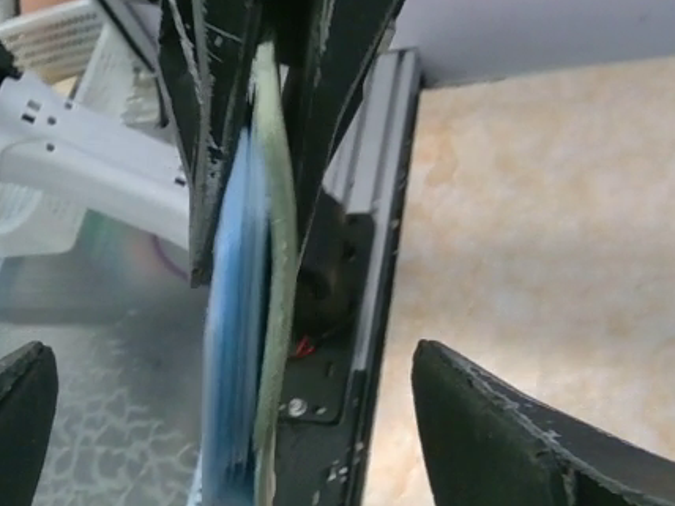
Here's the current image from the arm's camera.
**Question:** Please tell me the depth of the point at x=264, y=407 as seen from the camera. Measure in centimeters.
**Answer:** ~11.5 centimeters

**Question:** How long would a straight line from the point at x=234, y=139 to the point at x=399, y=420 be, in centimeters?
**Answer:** ~42.4 centimeters

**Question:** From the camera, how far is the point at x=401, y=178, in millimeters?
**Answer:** ~657 millimeters

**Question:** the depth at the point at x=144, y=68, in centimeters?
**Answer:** ~78.1 centimeters

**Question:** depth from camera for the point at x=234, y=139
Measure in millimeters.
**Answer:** ~144 millimeters

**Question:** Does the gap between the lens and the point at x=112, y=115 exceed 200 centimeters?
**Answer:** no

